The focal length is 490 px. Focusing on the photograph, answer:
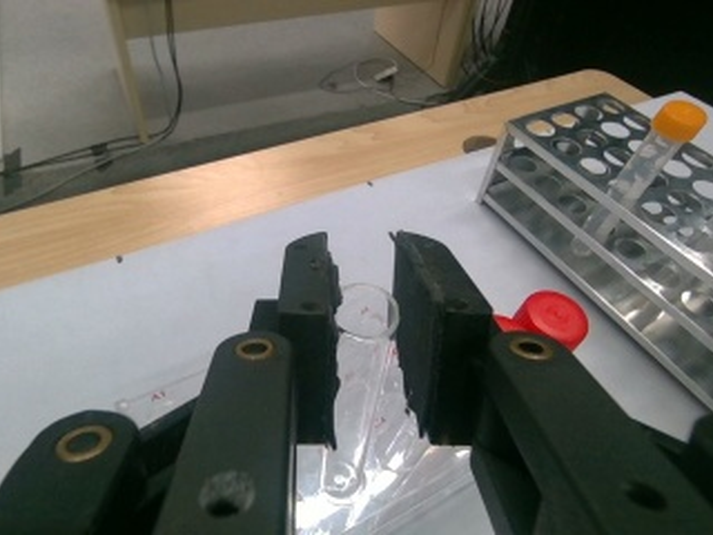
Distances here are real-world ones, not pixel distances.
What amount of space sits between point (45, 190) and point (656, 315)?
1512 mm

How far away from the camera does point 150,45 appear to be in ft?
6.261

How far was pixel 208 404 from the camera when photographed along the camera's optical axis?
60mm

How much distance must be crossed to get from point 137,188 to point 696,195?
39.6 cm

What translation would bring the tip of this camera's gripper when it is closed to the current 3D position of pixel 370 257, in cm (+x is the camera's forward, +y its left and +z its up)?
(23.1, -1.0, 0.9)

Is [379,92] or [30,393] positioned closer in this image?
[30,393]

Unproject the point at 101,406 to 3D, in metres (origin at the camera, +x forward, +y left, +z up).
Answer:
(0.247, 0.137, -0.075)

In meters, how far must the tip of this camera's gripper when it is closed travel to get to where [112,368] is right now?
0.212

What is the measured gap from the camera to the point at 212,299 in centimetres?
30.3

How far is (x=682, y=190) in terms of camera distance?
30.5 centimetres

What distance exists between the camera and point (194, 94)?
1762 mm

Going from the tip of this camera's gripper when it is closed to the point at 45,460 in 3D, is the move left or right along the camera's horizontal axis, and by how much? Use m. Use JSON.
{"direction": "left", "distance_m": 0.035}

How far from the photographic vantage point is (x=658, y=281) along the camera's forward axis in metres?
0.291

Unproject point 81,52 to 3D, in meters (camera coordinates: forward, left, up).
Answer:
(1.898, 1.142, 0.894)

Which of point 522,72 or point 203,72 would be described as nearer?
point 522,72

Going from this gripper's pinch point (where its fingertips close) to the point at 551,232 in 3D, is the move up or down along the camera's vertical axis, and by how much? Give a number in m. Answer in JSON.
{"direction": "up", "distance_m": 0.026}

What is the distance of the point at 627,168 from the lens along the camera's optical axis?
0.289 metres

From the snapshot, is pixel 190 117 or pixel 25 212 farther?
pixel 190 117

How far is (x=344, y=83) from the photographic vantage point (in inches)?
75.50

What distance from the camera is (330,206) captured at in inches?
14.71

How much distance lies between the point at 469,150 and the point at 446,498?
1.095 feet

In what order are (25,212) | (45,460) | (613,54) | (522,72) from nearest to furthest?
(45,460)
(25,212)
(613,54)
(522,72)

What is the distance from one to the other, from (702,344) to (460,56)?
68.31 inches

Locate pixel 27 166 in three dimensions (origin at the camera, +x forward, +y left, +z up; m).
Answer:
(1.391, 1.010, 0.312)

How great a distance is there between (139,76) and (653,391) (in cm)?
194.2

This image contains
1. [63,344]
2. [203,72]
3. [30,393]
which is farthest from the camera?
[203,72]

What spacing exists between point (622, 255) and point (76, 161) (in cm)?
155.9
